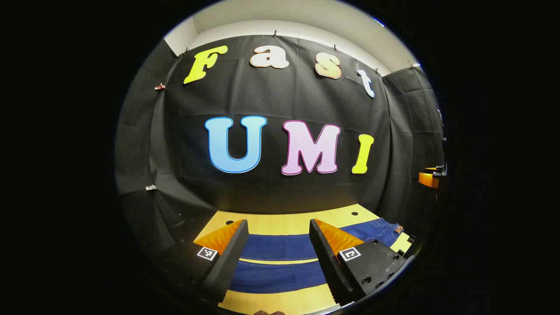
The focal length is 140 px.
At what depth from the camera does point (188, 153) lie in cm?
68.1

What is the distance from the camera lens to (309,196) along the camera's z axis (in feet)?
2.652

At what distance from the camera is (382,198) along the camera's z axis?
3.070 feet

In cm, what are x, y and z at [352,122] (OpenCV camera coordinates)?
(47.1, -26.9, 77.7)

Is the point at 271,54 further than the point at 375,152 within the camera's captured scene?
No

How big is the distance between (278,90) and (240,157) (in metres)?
0.454

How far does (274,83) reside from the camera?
2.153 feet

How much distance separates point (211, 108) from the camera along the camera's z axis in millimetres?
642

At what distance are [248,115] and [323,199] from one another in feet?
2.347

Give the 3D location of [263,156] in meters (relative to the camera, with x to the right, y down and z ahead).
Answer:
(-0.083, -0.015, 0.726)

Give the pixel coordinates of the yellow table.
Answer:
(280, 225)

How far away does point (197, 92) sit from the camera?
620 mm

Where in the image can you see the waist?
[387, 229]

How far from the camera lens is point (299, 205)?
0.812 m

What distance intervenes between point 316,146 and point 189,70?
39.30 inches

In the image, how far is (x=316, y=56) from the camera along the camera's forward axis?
650mm

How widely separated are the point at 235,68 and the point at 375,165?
47.27 inches

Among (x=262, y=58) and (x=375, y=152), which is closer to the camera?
(x=262, y=58)
